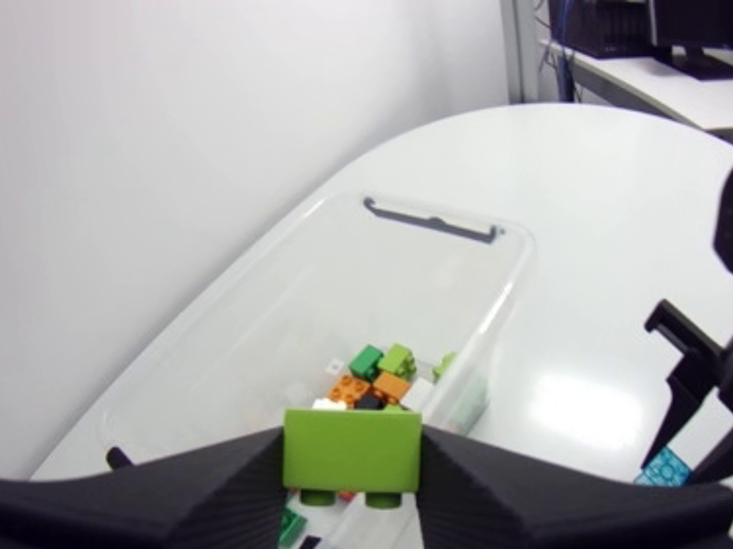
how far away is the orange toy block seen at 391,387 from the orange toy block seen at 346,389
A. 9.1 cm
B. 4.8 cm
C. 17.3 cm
B.
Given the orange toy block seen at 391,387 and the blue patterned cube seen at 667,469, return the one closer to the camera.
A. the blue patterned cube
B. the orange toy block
A.
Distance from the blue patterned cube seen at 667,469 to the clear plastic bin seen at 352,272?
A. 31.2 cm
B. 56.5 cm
A.
